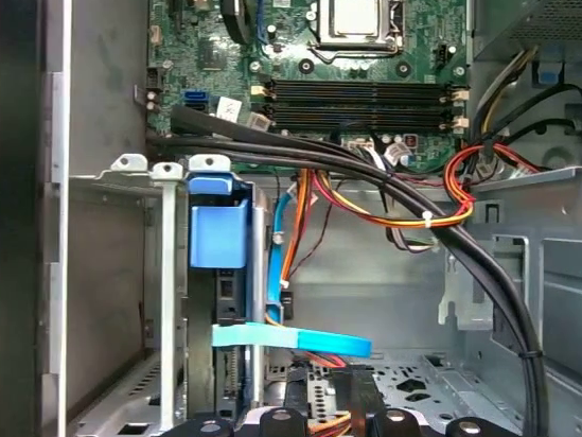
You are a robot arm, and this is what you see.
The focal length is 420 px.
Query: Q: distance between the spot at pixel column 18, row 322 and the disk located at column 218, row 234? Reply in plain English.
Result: Estimated: 3.3 inches.
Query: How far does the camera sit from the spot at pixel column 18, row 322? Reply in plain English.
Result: Roughly 6.4 inches.
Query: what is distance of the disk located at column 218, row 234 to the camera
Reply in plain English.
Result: Looks like 7.0 inches.
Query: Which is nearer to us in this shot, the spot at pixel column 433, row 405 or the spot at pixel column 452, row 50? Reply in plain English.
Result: I'd say the spot at pixel column 433, row 405.
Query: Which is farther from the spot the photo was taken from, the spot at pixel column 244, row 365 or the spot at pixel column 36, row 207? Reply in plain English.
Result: Looks like the spot at pixel column 244, row 365.
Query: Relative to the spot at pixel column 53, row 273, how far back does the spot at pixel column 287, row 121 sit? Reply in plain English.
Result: by 5.7 inches
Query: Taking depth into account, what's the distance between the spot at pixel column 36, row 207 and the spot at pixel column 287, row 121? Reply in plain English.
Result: Somewhere around 7.5 inches.
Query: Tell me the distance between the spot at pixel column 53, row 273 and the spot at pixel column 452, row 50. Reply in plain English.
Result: My estimate is 11.7 inches.
